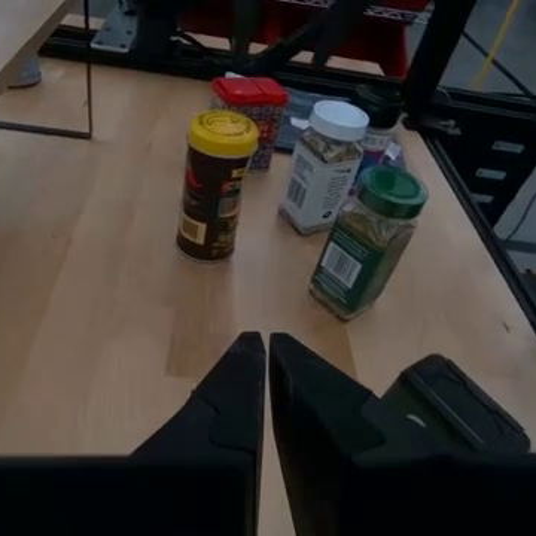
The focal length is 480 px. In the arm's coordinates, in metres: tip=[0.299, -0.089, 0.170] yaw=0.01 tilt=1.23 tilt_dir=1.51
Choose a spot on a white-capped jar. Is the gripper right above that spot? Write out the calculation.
White-capped jar: pixel (323, 145)
Going straight down, the gripper lands: below the image
Error right in the image ≈ 0.082 m
Error up in the image ≈ 0.281 m
Image right, in the arm's axes = (cos(yaw), sin(yaw)) = (cos(0.01), sin(0.01)) = (1.000, 0.010)
Image up, in the arm's axes = (-sin(yaw), cos(yaw)) = (-0.010, 1.000)
Move = error right × image right + error up × image up = 0.082 × (1.000, 0.010) + 0.281 × (-0.010, 1.000) = (0.079, 0.282) m
Target = tip + move = (0.299, -0.089) + (0.079, 0.282) = (0.378, 0.193) m
Length of the move = √(0.079² + 0.282²) = 0.293 m
Lined up (within 0.02 m)? 0.293 ≥ 0.02, so no
